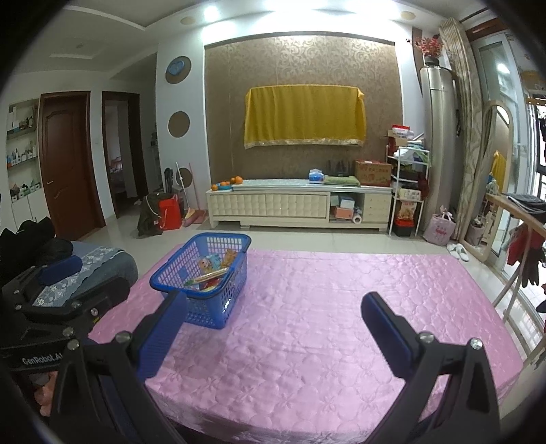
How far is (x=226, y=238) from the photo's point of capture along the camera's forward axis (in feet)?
1.93

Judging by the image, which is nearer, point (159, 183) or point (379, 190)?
point (379, 190)

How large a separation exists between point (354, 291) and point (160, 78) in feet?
9.16

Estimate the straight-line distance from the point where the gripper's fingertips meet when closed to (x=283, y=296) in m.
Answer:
0.42

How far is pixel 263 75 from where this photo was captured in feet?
5.41

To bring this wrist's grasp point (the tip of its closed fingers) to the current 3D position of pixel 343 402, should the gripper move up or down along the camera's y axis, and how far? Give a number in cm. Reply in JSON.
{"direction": "down", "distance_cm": 25.2}

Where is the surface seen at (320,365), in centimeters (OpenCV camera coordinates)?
(8.8, 25.2, 33.3)

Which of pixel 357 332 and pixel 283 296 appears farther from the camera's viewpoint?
pixel 283 296

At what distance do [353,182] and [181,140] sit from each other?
1852 mm

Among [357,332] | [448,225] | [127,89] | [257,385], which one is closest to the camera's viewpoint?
[257,385]

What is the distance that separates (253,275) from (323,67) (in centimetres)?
202.8

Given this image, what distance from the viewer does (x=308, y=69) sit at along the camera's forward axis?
1561 mm

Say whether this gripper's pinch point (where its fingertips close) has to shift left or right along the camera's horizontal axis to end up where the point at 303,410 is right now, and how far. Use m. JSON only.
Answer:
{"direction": "right", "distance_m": 0.047}

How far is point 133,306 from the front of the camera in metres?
0.47

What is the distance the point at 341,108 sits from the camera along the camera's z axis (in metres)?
1.63

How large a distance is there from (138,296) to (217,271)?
269 mm

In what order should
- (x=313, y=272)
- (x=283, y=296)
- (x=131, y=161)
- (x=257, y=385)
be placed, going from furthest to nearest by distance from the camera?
(x=131, y=161), (x=313, y=272), (x=283, y=296), (x=257, y=385)

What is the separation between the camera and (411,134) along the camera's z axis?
1.54m

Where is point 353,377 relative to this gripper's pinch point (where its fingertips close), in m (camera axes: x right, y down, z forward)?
(0.144, 0.231, 0.167)

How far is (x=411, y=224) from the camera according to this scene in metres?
1.63

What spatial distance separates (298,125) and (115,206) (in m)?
2.85

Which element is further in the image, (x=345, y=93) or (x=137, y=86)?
(x=137, y=86)

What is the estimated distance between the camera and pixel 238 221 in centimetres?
210.8

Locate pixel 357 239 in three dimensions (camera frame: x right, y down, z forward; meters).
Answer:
(0.719, 0.063, 1.697)

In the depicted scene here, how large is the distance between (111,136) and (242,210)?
353.3 centimetres

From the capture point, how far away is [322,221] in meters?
1.85

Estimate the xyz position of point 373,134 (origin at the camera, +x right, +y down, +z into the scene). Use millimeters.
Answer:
(976, -967, 1732)
